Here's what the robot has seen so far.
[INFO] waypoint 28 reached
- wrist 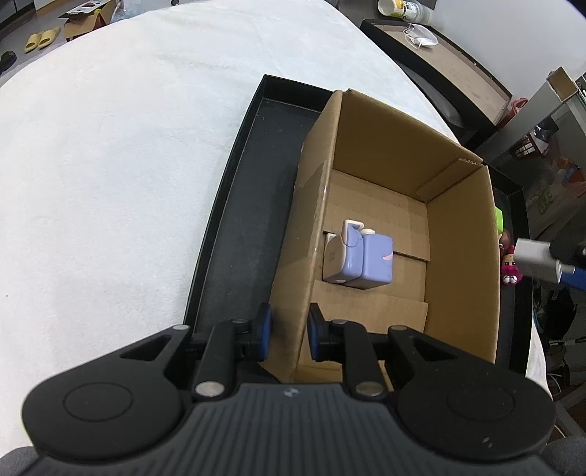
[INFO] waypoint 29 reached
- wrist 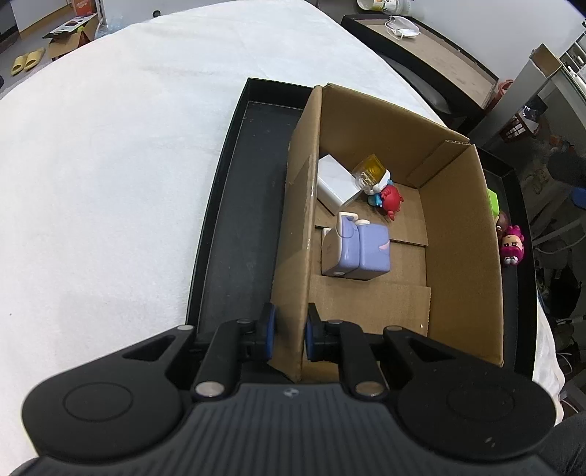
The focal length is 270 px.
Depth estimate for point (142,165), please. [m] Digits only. 0.226
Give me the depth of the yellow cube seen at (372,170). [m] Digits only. 0.219
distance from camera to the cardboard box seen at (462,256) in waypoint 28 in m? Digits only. 0.194
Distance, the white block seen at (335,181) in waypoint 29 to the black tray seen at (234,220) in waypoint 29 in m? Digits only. 0.090
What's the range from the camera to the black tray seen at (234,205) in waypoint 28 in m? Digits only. 0.225
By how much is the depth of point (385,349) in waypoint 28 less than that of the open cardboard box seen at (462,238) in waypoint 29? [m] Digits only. 0.103
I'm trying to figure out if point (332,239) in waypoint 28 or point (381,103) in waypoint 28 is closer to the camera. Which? point (381,103) in waypoint 28
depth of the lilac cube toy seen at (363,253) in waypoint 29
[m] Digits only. 0.187
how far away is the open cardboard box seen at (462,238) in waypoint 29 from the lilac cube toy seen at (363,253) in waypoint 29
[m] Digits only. 0.093
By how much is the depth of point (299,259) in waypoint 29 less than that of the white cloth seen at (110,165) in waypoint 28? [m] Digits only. 0.078
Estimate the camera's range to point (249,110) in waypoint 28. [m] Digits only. 0.227
